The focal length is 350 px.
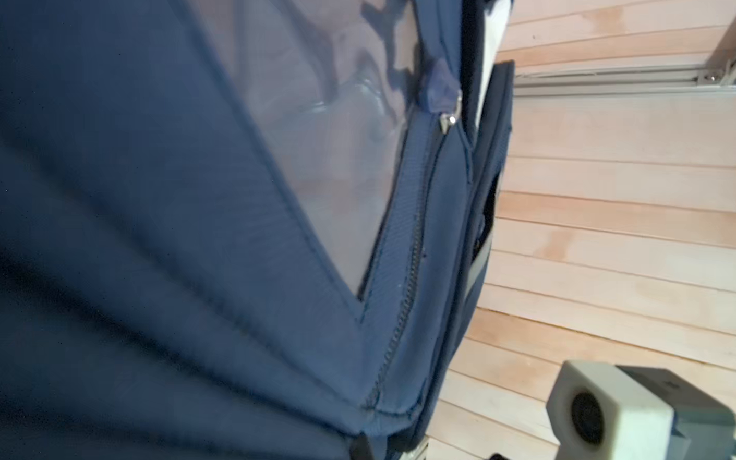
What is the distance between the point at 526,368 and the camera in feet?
2.367

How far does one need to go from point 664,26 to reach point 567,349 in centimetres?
53.4

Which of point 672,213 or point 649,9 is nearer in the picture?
point 649,9

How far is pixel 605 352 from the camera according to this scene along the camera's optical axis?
68.1 centimetres

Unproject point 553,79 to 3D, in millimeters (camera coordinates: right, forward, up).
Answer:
(375, 773, 286)

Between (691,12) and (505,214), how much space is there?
0.388 meters

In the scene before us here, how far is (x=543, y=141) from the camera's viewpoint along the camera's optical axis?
0.785 metres

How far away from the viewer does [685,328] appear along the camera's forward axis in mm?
644

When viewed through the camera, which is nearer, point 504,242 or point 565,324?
point 565,324

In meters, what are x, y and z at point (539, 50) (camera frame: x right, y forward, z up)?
(0.319, 0.710, 0.314)

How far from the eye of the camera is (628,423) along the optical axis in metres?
0.123

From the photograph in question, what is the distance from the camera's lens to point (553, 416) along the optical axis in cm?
15.1

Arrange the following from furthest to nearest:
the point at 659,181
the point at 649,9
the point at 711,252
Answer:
the point at 659,181, the point at 711,252, the point at 649,9

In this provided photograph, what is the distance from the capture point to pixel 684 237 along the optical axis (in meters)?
0.668

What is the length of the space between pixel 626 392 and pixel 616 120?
2.500 feet

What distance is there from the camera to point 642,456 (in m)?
0.124

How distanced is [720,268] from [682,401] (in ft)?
2.308
